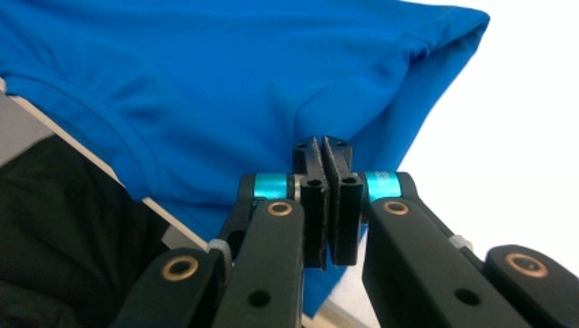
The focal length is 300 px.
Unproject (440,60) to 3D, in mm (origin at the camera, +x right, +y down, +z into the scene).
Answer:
(109, -74, 213)

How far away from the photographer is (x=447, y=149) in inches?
7.75

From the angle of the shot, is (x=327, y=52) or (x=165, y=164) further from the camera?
(x=327, y=52)

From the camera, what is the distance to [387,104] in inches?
7.17

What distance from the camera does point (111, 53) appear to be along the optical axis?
7.67 inches

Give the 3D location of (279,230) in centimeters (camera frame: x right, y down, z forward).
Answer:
(-0.2, 1.5, 6.5)

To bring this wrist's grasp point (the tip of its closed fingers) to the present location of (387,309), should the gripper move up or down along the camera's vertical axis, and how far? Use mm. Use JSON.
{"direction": "down", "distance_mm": 26}

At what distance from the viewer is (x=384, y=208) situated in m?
0.072

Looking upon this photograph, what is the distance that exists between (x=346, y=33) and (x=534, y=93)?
5.18 inches

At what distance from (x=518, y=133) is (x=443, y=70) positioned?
0.064 metres

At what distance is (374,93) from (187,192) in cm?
12.1

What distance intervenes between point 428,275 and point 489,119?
0.190 meters

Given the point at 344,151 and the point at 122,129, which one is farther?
the point at 122,129

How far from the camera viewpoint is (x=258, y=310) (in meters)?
0.046

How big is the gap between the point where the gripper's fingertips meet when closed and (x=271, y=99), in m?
0.086

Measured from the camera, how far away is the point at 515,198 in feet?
0.595

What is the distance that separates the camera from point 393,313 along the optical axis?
0.204 feet

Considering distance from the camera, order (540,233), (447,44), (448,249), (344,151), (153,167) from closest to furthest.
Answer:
(448,249), (344,151), (153,167), (540,233), (447,44)

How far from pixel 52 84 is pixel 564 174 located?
1.044 ft

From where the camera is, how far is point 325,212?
0.282ft

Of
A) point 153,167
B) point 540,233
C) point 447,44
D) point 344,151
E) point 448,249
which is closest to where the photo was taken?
point 448,249

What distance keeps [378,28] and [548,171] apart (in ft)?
0.469

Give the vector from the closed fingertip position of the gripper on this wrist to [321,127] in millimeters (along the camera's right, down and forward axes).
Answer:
(9, -26, 53)

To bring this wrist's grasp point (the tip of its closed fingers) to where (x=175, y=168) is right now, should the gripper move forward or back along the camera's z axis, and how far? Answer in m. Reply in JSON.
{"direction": "forward", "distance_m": 0.043}

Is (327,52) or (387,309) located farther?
(327,52)

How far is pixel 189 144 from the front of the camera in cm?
16.3

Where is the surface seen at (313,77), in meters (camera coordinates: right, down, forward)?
(0.016, -0.056, 0.191)
